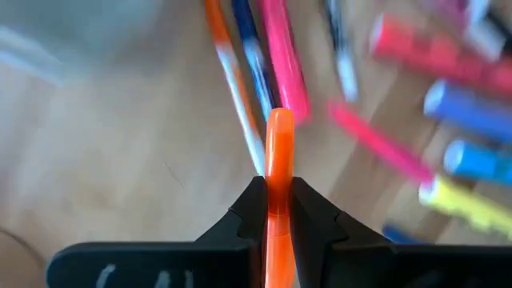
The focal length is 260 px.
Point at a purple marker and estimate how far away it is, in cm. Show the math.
Pixel: (454, 105)
Edges: (465, 128), (476, 95)
Apparent size = √((476 - 465)² + (128 - 95)²) = 35 px
True size ≈ 2.2 cm
Distance from the camera = focal length · true size / apparent size = 260 · 2.2 / 35 = 16.3 cm
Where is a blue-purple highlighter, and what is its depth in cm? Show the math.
Pixel: (474, 162)
Edges: (475, 179), (483, 147)
Apparent size = √((483 - 475)² + (179 - 147)²) = 33 px
True size ≈ 2.1 cm
Distance from the camera = focal length · true size / apparent size = 260 · 2.1 / 33 = 16.5 cm
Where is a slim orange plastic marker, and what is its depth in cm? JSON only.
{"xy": [280, 259], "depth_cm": 9.7}
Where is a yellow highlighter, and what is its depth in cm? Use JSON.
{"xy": [446, 197], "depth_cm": 16.9}
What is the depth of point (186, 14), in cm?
17.7
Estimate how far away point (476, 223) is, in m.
0.170
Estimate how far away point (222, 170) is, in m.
0.192
